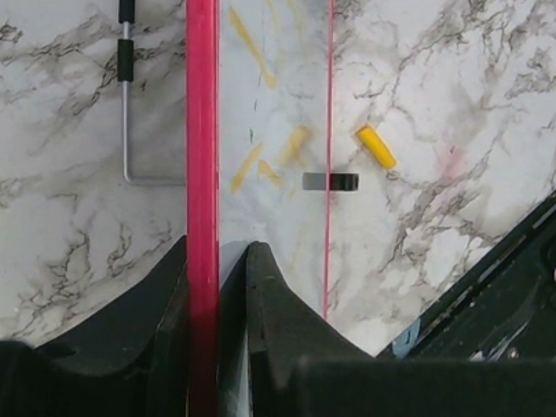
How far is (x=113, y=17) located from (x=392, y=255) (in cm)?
28.8

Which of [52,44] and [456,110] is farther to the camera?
[456,110]

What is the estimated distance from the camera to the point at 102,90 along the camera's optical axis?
33.3 cm

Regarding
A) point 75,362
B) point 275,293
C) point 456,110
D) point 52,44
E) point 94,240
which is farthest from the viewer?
point 456,110

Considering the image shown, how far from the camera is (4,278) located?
12.55 inches

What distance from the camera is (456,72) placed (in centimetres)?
47.4

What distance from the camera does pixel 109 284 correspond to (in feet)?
1.146

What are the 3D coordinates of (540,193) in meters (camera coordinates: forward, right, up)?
(0.542, 0.256, 0.015)

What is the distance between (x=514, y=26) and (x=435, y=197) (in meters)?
0.178

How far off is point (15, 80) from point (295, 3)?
18.7 centimetres

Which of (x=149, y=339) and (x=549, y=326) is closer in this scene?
(x=149, y=339)

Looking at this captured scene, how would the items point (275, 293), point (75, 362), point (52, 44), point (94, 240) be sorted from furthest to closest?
point (94, 240) → point (52, 44) → point (275, 293) → point (75, 362)

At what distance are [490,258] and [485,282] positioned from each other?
0.079ft

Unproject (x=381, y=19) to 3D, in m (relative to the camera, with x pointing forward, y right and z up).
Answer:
(0.431, 0.083, 0.151)

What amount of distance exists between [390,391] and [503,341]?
55.8 cm

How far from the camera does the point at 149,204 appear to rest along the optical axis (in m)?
0.356

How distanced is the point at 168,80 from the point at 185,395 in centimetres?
27.8

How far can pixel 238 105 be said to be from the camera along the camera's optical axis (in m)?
0.131

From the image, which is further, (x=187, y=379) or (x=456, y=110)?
(x=456, y=110)

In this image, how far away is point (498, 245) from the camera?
1.727 ft

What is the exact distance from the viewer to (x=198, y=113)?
10.4 cm

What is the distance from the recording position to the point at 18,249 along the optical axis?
12.62 inches

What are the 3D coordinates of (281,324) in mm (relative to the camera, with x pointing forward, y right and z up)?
(90, 0, -19)
